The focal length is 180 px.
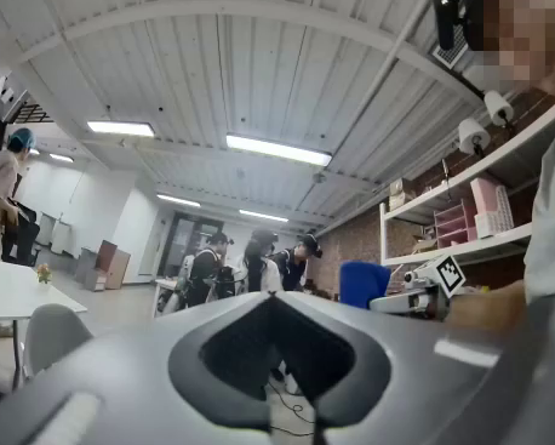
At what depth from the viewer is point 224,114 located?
1992 millimetres

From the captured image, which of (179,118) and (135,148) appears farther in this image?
(135,148)

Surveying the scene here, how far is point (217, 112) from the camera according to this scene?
1958mm

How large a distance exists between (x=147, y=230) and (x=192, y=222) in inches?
51.04

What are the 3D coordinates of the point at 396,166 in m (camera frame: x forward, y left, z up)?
(2.385, -1.796, 0.802)

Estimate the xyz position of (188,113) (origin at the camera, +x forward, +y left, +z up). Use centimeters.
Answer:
(200.3, 117.6, 141.8)

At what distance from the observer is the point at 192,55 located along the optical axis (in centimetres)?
123.0

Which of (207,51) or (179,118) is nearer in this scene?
(207,51)

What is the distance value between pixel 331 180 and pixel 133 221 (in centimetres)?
459.3

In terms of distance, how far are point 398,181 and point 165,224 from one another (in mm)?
5587

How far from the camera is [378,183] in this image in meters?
2.92

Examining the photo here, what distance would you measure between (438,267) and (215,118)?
2.54m

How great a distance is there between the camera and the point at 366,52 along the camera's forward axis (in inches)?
41.16

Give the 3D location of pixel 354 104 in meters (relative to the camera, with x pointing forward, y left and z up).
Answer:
(1.589, -0.809, 1.203)

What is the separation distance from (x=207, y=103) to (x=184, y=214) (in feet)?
12.50

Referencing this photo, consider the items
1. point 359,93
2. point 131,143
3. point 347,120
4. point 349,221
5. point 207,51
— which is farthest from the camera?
point 349,221

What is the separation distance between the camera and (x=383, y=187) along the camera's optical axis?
8.352 ft

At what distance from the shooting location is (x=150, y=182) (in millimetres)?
4194

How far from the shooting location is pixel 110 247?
3.10m

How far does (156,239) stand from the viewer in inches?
189.12

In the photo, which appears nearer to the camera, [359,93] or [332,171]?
[359,93]

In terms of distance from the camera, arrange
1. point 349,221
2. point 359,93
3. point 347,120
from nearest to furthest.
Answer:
1. point 359,93
2. point 347,120
3. point 349,221

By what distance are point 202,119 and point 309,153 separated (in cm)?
149.6
